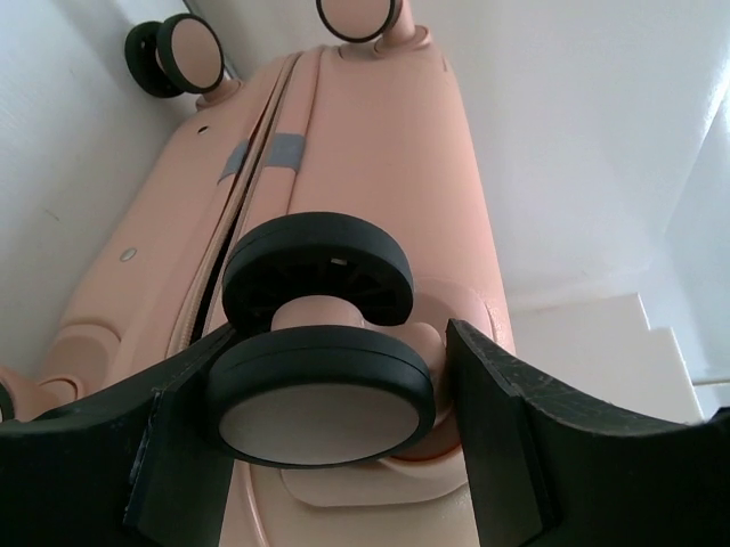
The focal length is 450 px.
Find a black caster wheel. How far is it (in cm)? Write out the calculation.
Pixel: (300, 255)
Opposite edges: (223, 277), (408, 265)
Apparent span = √((408 − 223)² + (277 − 265)²) = 185 px
Physical span ≈ 4.5 cm
Depth = focal length × physical span / apparent span = 450 × 4.5 / 185 = 10.9 cm
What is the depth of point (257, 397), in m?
0.09
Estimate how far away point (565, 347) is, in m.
0.89
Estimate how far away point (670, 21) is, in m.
0.45
